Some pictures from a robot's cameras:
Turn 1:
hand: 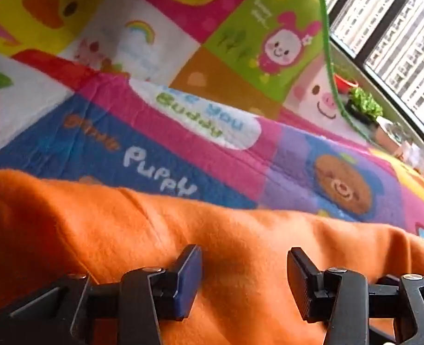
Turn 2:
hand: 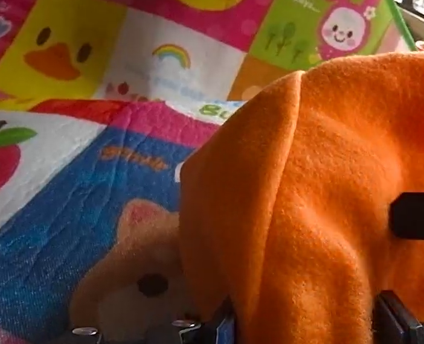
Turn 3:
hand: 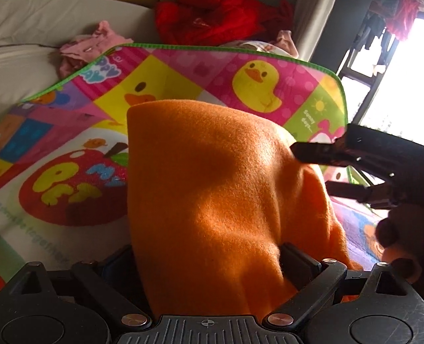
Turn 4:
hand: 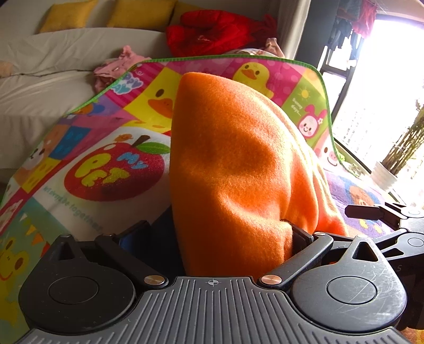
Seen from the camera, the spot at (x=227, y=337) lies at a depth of 3.8 centimetres.
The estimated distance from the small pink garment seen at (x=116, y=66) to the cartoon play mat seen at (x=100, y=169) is 70.5 centimetres.
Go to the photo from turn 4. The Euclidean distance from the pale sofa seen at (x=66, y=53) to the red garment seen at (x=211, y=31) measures 85.7 centimetres.
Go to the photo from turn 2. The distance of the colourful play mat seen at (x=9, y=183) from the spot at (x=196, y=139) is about 15.0 centimetres.
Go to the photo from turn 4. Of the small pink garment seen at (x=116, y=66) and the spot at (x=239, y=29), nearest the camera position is the small pink garment seen at (x=116, y=66).
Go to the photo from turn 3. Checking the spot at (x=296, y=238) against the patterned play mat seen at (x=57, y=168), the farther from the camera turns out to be the patterned play mat seen at (x=57, y=168).
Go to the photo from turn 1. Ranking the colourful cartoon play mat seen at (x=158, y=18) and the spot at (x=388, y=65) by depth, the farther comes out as the spot at (x=388, y=65).
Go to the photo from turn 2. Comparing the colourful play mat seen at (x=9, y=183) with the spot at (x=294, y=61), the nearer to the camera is the colourful play mat seen at (x=9, y=183).
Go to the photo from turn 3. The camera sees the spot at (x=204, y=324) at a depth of 5.8 centimetres.
